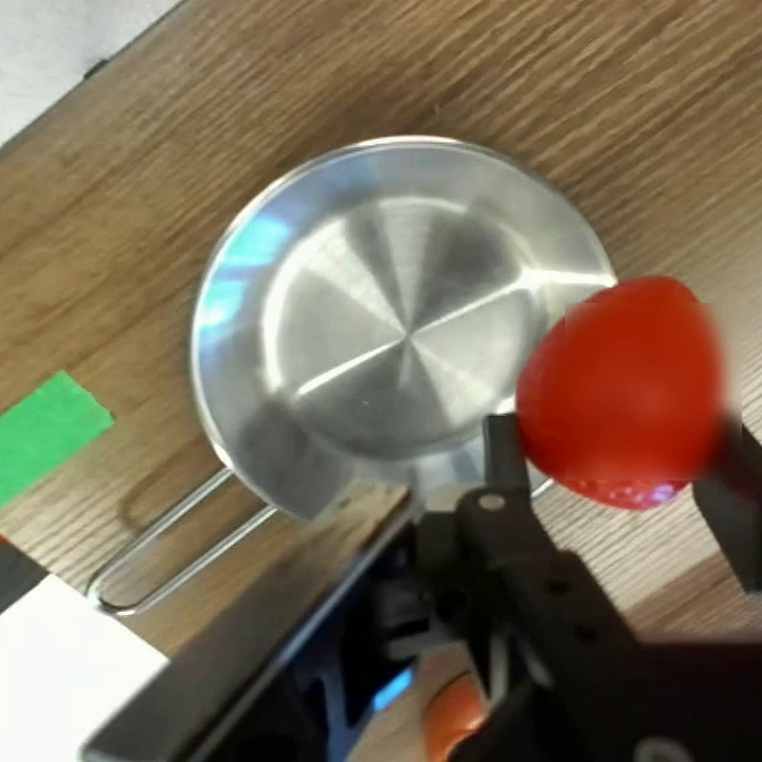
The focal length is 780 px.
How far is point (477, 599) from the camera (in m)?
0.119
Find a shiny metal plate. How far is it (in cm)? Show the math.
Location: (401, 328)
Opposite edges: (256, 494), (493, 153)
Size in the image = sqrt((493 - 256)^2 + (494 - 153)^2) = 415 px
Actual size ≈ 13.3 cm
Distance from the camera = focal length * actual size / size in the image = 780 * 13.3 / 415 = 25.0 cm
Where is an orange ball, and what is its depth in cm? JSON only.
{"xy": [623, 385], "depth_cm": 15.3}
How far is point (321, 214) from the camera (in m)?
0.234
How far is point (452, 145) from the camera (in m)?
0.217
